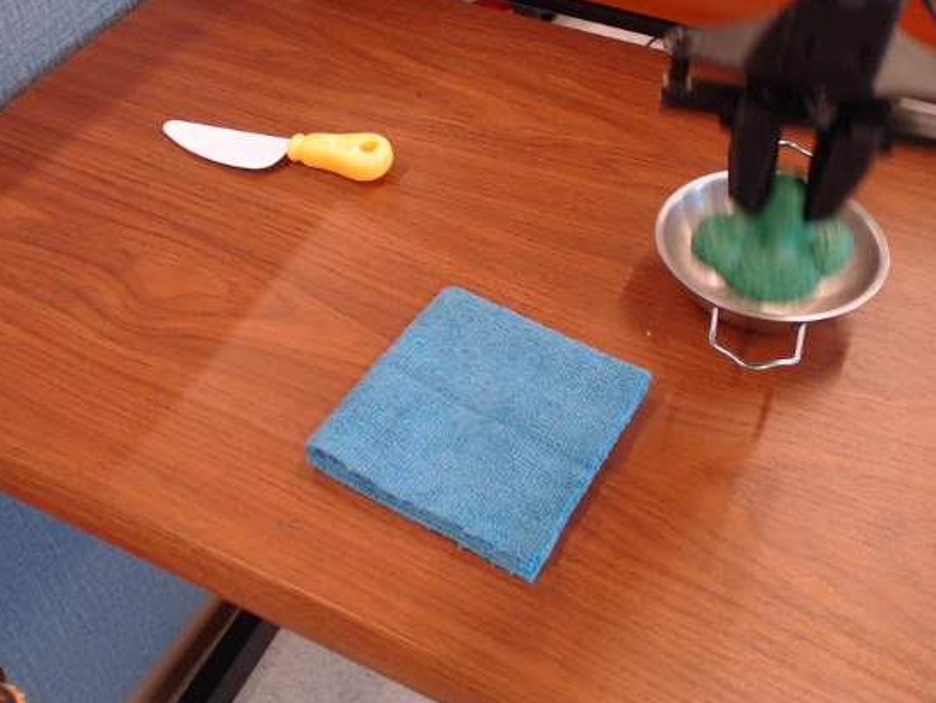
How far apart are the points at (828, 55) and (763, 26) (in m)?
0.03
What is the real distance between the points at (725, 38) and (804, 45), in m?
0.03
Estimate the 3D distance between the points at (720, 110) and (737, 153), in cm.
1.6
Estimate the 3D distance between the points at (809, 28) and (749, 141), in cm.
4.7
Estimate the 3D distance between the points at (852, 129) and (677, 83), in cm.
5.8
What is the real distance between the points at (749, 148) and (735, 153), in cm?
0.6
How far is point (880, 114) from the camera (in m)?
0.33
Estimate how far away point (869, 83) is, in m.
0.32
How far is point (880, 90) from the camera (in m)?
0.32
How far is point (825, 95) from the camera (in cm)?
32.2
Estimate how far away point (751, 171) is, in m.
0.36
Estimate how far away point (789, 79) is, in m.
0.33
